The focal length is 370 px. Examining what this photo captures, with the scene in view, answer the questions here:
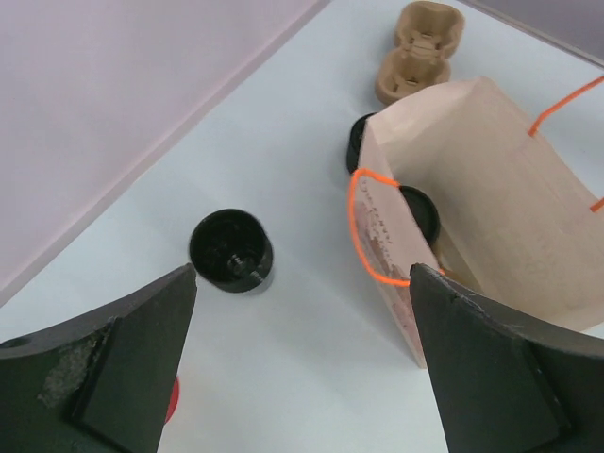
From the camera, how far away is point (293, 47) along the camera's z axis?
690 millimetres

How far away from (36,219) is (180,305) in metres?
0.54

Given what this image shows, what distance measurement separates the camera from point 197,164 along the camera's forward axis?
2.018ft

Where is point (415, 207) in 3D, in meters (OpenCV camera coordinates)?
(0.126, -0.025, 0.419)

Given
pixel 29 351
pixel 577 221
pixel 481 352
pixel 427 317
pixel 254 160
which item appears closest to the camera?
pixel 29 351

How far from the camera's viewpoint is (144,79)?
1.767ft

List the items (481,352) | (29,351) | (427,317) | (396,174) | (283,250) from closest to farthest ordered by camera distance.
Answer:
(29,351) → (481,352) → (427,317) → (396,174) → (283,250)

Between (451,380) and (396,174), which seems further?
(396,174)

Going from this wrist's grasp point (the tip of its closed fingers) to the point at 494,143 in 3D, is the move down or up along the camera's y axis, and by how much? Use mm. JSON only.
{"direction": "up", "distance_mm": 97}

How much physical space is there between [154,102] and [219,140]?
11.5cm

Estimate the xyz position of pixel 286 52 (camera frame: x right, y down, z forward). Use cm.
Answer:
(-3.5, -33.1, 68.6)

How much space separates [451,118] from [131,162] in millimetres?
505

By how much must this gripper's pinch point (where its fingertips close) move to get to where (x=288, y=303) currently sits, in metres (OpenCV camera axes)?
(-0.022, 0.087, 0.373)

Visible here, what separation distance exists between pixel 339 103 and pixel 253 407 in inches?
19.42

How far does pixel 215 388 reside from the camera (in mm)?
491

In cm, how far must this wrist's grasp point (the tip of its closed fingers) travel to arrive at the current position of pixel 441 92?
24.9

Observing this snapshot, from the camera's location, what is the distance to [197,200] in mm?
592

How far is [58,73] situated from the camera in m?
0.44

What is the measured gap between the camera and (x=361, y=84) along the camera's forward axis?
647 millimetres

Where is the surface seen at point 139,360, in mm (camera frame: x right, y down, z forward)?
(-45, 35, 98)

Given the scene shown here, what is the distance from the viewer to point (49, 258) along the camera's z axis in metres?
0.58

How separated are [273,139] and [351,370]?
0.38 meters

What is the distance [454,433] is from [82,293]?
1.927 feet

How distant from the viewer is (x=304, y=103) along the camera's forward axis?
642 mm

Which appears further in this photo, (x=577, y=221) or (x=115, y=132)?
(x=115, y=132)

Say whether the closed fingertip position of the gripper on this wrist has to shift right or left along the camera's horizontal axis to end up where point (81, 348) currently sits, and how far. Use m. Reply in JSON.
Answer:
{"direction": "left", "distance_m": 0.043}
